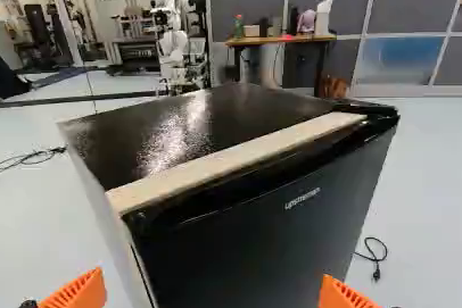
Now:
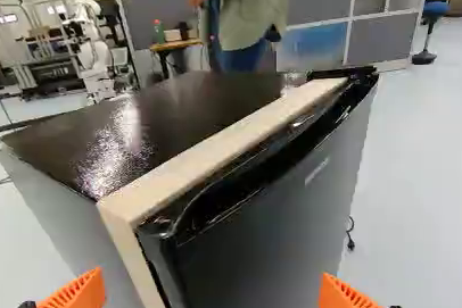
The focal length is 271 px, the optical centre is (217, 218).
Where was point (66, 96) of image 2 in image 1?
[144, 76]
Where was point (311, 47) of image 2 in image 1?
[397, 59]
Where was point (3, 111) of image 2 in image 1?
[88, 83]
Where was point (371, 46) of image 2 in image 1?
out of view
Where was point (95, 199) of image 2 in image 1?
[106, 189]
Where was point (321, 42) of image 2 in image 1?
[410, 55]
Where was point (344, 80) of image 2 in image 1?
[359, 117]
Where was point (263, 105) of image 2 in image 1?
[274, 130]
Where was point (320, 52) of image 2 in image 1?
[407, 66]
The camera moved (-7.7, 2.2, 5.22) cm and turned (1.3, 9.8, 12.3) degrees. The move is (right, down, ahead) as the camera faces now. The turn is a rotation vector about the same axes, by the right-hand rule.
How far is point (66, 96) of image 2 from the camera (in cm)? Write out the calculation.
Match in image 1: (144, 76)
Lens distortion: small
With the camera's turn undone = (144, 76) rotated by (-1.3, -9.8, -12.3) degrees = (62, 99)
Disparity in x = 62 − 66 = -4 px, too small to triangulate
Depth ≈ 479.6 cm
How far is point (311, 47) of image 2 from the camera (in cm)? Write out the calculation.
Match in image 1: (397, 59)
Lens distortion: small
With the camera's turn undone = (397, 59) rotated by (-1.3, -9.8, -12.3) degrees = (302, 53)
Disparity in x = 302 − 311 = -9 px, too small to triangulate
Depth ≈ 328.8 cm
